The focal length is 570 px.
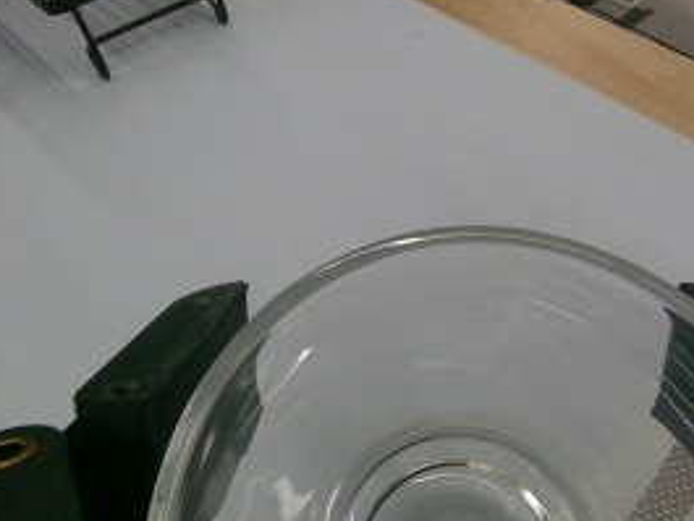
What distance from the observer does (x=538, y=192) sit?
8.31 inches

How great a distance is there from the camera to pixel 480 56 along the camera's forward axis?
0.26 m

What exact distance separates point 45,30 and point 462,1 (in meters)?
0.22

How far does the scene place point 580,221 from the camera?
7.94 inches

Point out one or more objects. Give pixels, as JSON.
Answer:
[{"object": "clear glass bowl", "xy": [501, 425]}]

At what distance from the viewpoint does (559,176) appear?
8.47 inches

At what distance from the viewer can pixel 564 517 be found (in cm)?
11.6

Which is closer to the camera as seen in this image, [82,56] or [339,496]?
[339,496]

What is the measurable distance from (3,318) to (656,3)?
171.0 centimetres

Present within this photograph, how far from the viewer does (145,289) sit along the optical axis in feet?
0.65

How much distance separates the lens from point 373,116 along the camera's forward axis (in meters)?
0.24

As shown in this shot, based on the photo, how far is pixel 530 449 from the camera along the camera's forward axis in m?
0.12

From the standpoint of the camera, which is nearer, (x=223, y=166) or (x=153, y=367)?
(x=153, y=367)

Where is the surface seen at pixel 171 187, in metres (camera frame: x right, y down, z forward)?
(-0.065, -0.027, 0.224)

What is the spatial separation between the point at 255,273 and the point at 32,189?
3.77 inches

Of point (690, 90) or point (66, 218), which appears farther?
point (690, 90)

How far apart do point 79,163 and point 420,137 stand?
0.13 m

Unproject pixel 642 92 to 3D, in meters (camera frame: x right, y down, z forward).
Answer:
(0.149, -0.085, 0.274)
